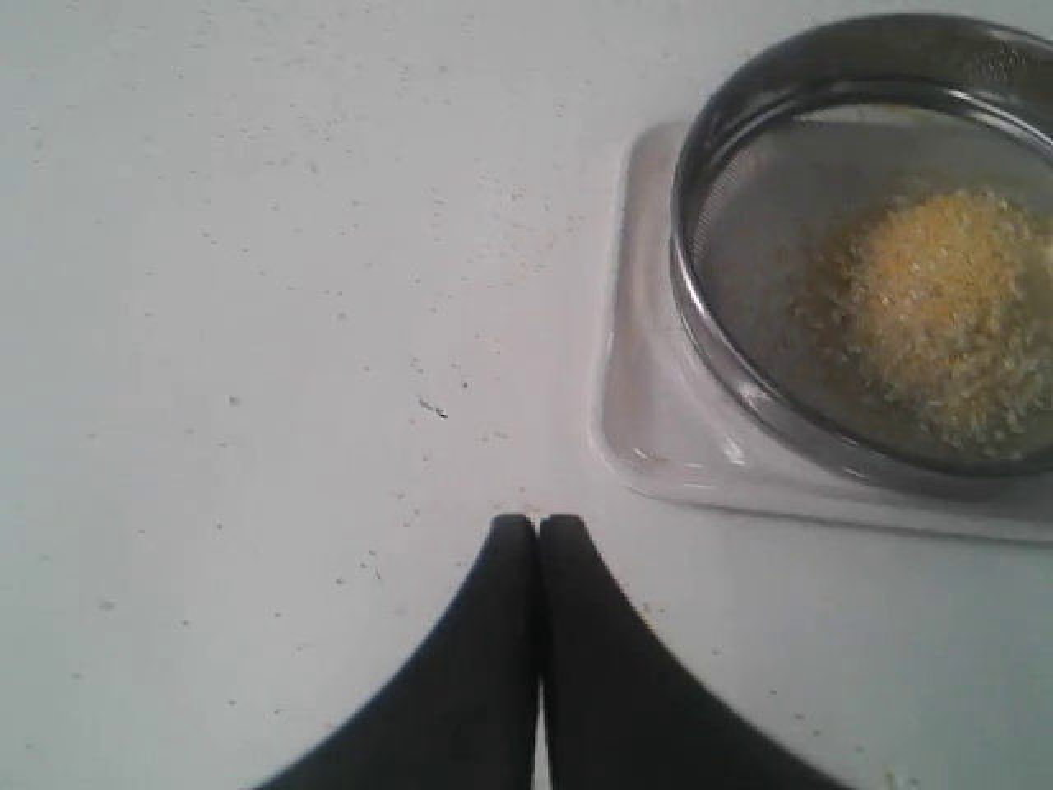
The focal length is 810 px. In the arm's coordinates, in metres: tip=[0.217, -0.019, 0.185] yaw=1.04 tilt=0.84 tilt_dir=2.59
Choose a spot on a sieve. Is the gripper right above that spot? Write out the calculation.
Sieve: at (864, 114)
Where the gripper would land: (519, 700)
Gap right in the picture ≈ 0.164 m
Gap up in the picture ≈ 0.258 m
Picture right, in the arm's axes = (cos(yaw), sin(yaw)) = (cos(1.04), sin(1.04)) = (0.506, 0.862)
Picture up, in the arm's axes = (-sin(yaw), cos(yaw)) = (-0.862, 0.506)
Move = gap right × picture right + gap up × picture up = 0.164 × (0.506, 0.862) + 0.258 × (-0.862, 0.506) = (-0.139, 0.272) m
Target = tip + move = (0.217, -0.019) + (-0.139, 0.272) = (0.078, 0.253) m
Length of the move = √((-0.139)² + 0.272²) = 0.305 m
Lined up (within 0.02 m)? 0.305 ≥ 0.02, so no
